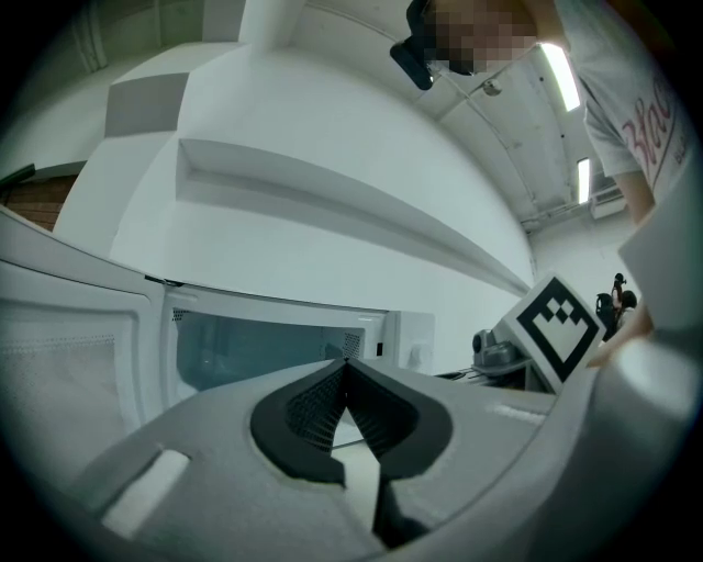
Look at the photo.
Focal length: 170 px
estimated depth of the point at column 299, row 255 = 58 centimeters.
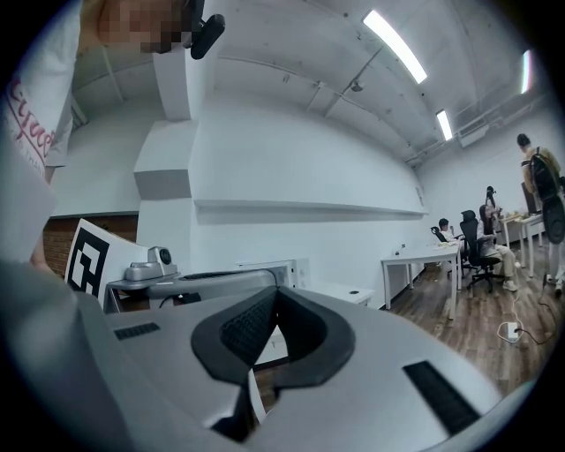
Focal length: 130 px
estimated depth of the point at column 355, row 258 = 145 centimeters.
